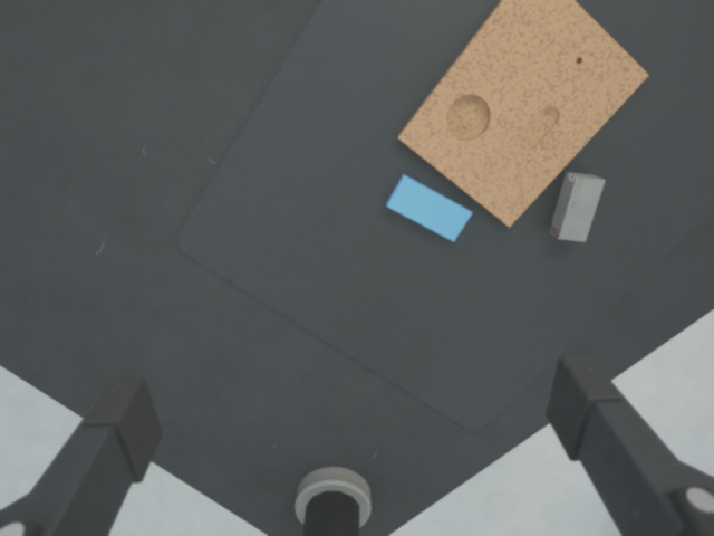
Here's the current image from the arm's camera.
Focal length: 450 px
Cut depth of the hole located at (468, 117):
0.7 cm
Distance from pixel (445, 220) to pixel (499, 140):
8.1 cm
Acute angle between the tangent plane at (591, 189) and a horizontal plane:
0 deg
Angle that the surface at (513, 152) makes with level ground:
1 deg
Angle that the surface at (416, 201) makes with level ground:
0 deg
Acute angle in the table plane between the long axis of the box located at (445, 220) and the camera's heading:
62 deg
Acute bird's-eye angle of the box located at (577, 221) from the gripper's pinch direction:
82 deg
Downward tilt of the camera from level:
68 deg
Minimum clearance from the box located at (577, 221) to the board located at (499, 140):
0.8 cm
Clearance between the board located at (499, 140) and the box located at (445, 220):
1.0 cm
